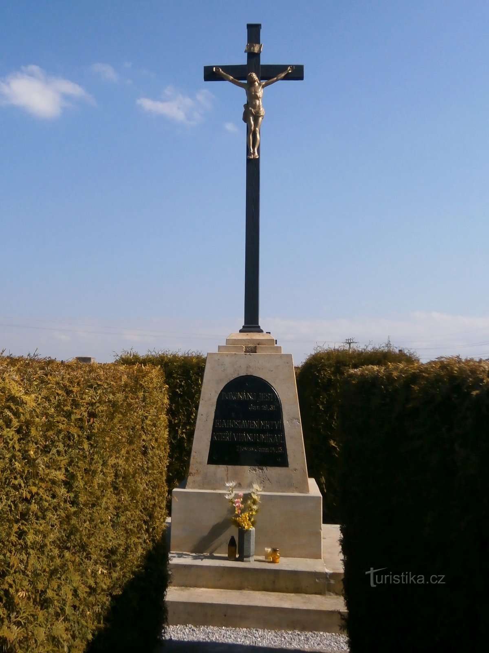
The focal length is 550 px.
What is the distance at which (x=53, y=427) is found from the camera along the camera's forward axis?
8.46 ft

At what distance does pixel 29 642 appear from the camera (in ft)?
7.60

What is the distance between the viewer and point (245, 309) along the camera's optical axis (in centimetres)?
701

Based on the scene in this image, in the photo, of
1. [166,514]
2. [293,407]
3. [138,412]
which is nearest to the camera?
[138,412]

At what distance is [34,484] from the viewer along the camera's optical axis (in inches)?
94.0

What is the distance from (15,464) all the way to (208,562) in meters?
3.84

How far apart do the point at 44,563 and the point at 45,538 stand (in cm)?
11

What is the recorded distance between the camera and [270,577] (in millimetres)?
5379

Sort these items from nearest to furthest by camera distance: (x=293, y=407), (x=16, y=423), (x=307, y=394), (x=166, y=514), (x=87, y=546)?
(x=16, y=423) → (x=87, y=546) → (x=166, y=514) → (x=293, y=407) → (x=307, y=394)

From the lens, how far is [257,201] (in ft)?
23.3

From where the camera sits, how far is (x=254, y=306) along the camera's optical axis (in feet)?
22.9

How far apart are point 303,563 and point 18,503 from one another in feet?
13.4

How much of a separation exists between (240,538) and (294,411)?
148 cm

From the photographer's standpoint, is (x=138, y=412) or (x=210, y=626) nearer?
(x=138, y=412)

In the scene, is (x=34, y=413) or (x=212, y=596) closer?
(x=34, y=413)

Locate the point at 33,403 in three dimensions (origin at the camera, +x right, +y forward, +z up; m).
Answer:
(-0.90, 2.34, -0.33)

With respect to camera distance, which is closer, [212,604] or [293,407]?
[212,604]

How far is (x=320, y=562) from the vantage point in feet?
18.7

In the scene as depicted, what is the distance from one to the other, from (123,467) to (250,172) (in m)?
4.71

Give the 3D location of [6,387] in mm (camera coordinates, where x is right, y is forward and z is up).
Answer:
(-978, 2252, -251)

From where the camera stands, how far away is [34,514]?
2.41 m

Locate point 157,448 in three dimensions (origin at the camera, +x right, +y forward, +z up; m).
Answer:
(-0.75, 4.68, -1.04)

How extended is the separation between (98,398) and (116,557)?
1.14m
